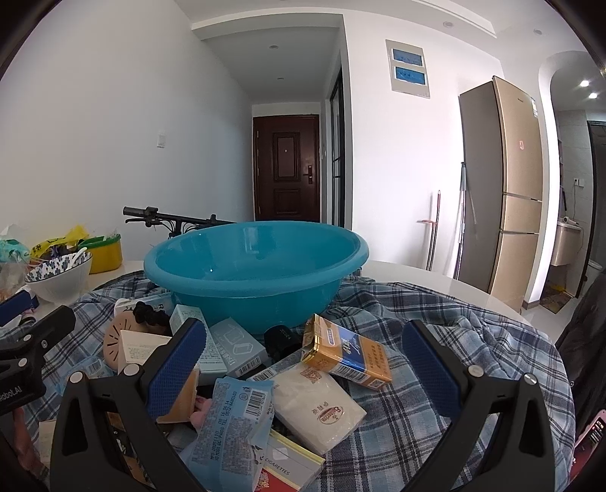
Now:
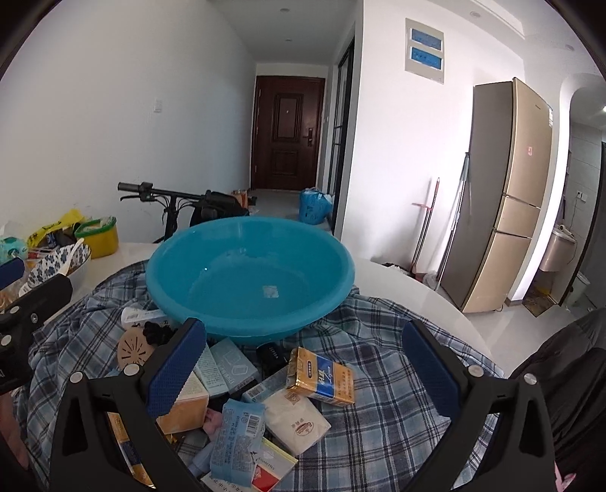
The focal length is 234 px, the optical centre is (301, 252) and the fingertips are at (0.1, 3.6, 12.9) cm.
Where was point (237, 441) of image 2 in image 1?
[231, 425]
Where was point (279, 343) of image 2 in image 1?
[291, 329]
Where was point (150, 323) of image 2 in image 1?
[142, 303]
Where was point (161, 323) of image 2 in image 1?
[156, 307]
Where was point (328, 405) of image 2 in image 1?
[358, 387]
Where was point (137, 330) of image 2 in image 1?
[128, 313]
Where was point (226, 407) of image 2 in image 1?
[219, 382]
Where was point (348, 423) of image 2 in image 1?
[388, 408]
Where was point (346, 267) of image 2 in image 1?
[359, 245]
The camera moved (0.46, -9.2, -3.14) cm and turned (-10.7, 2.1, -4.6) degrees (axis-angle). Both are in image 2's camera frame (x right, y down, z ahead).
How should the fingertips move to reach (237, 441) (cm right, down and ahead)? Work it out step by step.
Match in image 1: (231, 425)
Lens distortion: too large to triangulate
Depth ~ 15.3 cm
Right of the camera ~ -5.8 cm
Down from the camera ~ 17.1 cm
From the fingertips = (right, down, depth) - fingertips = (-5.8, 17.1, 15.3) - (0.1, 3.6, 12.9) = (-5.9, 13.5, 2.4) cm
If I closed now, would that point be between the fingertips? no
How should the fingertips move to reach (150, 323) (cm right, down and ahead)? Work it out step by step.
Match in image 1: (142, 303)
Lens distortion: too large to triangulate
Depth ~ 25.3 cm
Right of the camera ~ -20.2 cm
Down from the camera ~ 9.4 cm
From the fingertips = (right, down, depth) - fingertips = (-20.2, 9.4, 25.3) - (0.1, 3.6, 12.9) = (-20.3, 5.8, 12.4) cm
If I closed now, would that point be between the fingertips? no
